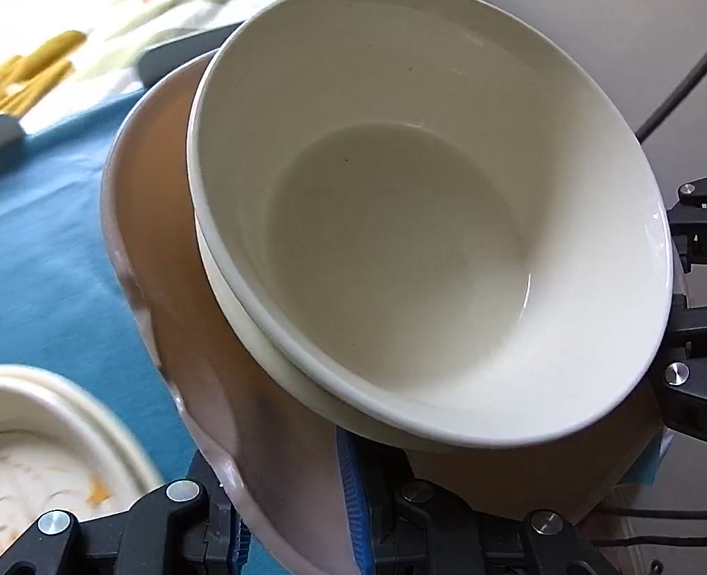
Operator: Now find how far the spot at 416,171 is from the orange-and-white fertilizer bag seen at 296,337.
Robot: I can't find the orange-and-white fertilizer bag in this picture.
